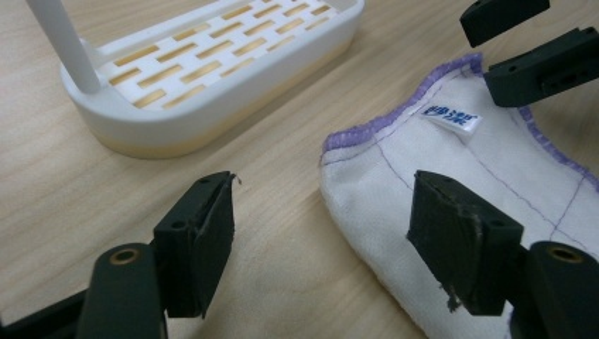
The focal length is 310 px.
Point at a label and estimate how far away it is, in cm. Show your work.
Location: (461, 122)
Edge pixels: (423, 113), (476, 126)
Size in the image = √((476 − 423)² + (126 − 113)²) = 55 px
Real size ≈ 2.5 cm
Depth = focal length × real size / size in the image = 310 × 2.5 / 55 = 14.1 cm
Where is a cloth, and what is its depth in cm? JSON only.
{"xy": [505, 160], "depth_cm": 14.9}
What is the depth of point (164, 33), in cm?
15.2
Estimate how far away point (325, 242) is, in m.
0.122
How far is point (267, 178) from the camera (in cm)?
13.4
